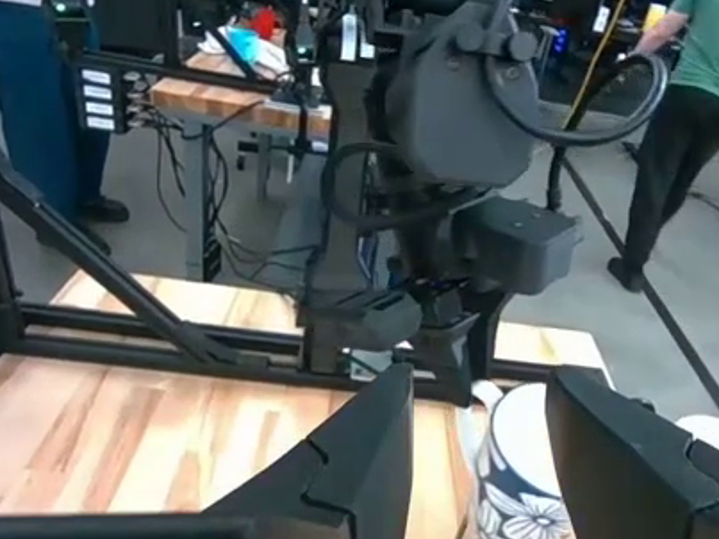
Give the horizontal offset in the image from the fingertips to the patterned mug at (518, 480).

3.4 centimeters to the right

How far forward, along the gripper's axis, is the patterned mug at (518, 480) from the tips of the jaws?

17.8 centimeters

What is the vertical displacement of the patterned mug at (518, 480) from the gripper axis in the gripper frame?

16.2 centimeters down

